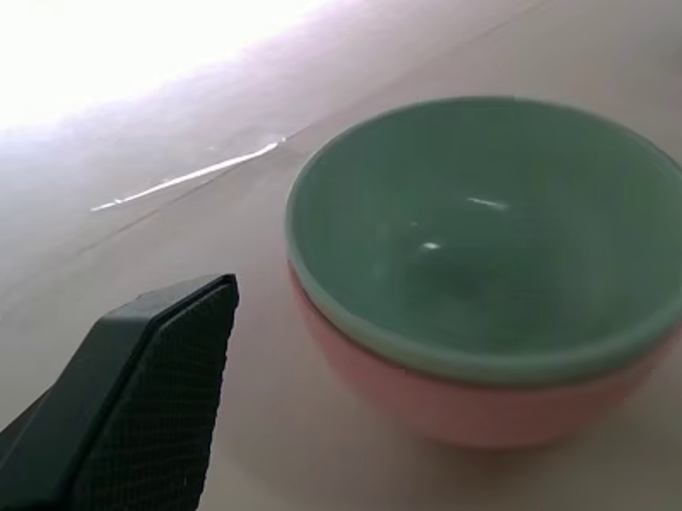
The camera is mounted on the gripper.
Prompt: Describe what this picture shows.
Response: A bowl that is green inside and pink outside rests on a light, shiny surface, with a black gripper finger at the lower left and bright glare at the upper left.

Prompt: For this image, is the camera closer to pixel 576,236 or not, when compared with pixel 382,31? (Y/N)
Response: Y.

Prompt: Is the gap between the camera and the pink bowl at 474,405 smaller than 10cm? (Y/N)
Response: N.

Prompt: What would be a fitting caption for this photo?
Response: An empty two-tone bowl sits on a pale surface near a black gripper.

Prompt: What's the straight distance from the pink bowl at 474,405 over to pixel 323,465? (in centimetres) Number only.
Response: 7.4

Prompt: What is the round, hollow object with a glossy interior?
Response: A bowl

